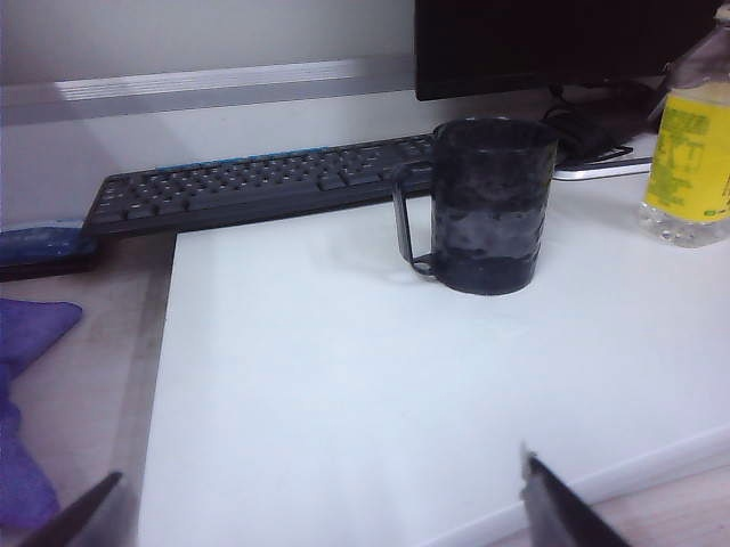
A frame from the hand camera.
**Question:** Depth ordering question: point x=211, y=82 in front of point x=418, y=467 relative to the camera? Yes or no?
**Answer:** No

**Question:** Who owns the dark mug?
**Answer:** Can't tell from the photo

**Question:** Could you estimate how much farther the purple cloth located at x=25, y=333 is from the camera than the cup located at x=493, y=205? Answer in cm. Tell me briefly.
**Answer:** Approximately 8 cm.

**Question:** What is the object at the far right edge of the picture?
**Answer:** A clear bottle with a yellow label

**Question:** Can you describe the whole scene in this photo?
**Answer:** A dark mug stands on a white board on a desk, with a black keyboard and part of a dark screen behind it. A clear bottle with a yellow label is at the right, and a purple cloth lies at the left edge. Dark gripper fingers show at the bottom.

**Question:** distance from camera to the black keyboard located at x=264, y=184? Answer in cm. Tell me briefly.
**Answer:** About 48 cm from the camera.

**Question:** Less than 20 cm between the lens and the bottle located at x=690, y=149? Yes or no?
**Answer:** No

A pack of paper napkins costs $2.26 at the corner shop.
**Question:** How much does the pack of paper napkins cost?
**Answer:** The pack of paper napkins costs $2.26.

